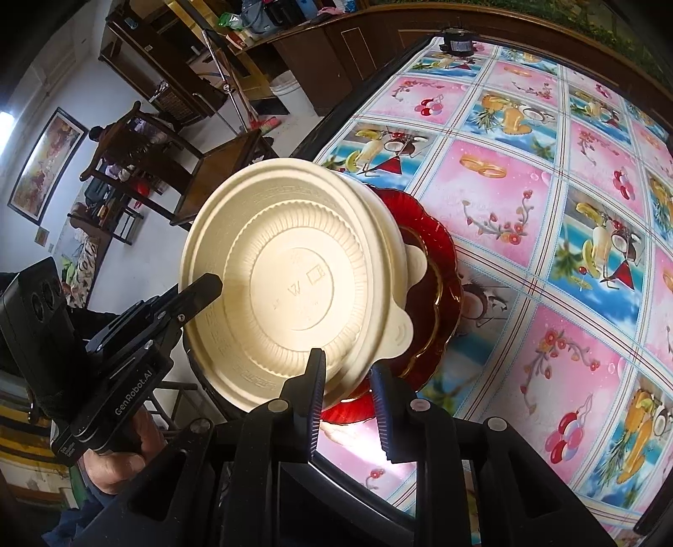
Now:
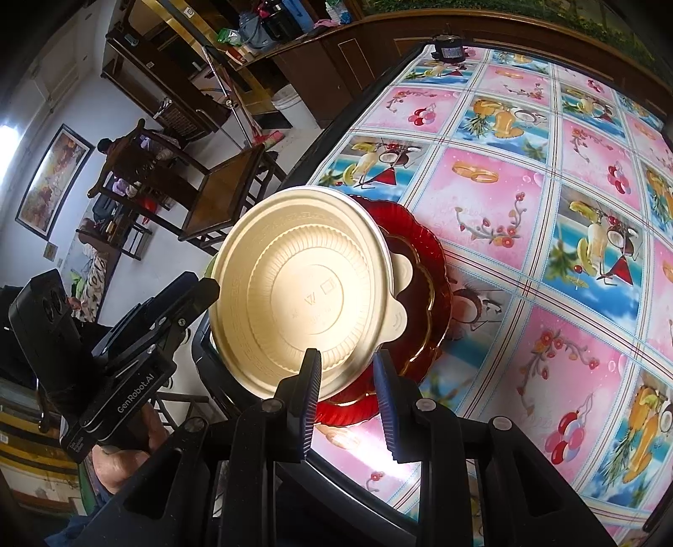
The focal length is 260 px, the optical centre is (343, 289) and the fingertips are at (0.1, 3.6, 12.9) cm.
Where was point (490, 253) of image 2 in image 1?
[497, 248]
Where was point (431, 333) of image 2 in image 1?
[438, 327]
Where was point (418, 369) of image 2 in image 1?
[425, 365]
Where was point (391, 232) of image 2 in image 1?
[398, 221]
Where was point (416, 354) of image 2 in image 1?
[423, 349]
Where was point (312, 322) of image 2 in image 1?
[296, 316]
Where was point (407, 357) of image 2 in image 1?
[413, 353]
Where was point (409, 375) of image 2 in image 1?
[416, 372]
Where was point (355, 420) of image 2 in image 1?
[357, 419]
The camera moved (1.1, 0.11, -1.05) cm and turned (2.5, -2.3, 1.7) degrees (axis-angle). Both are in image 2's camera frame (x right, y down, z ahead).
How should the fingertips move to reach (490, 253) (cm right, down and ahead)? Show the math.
Same point in image 1: (497, 248)
Lens distortion: too large to triangulate
Estimated depth ≈ 21.0 cm
Right of the camera ≈ 13.5 cm
Down from the camera ≈ -3.4 cm
From the fingertips = (right, down, depth) − fingertips = (13.5, -3.4, 21.0) − (0.1, 3.6, 12.9) = (13.4, -7.0, 8.1) cm
Would the fingertips close on that exact spot? no
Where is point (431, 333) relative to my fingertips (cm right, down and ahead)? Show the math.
Same point in image 1: (438, 327)
Lens distortion: small
With the camera's turn undone = (438, 327) rotated by (-2.5, 2.3, -1.7) degrees = (452, 336)
Disparity in x = 452 − 431 = 21 px
Pixels from centre = 452 − 343 = 109 px
Depth = (focal length × move right − pixels from centre × move ahead) ÷ disparity = (260 × 1.1 − 109 × (-1.05)) ÷ 21 = (286 − (-114.45)) ÷ 21 = 400.45 ÷ 21 = 19.1 cm
Right of the camera ≈ 6.7 cm
Down from the camera ≈ 3.4 cm
From the fingertips = (right, down, depth) − fingertips = (6.7, 3.4, 19.1) − (0.1, 3.6, 12.9) = (6.6, -0.2, 6.2) cm
Would the fingertips close on that exact spot? no
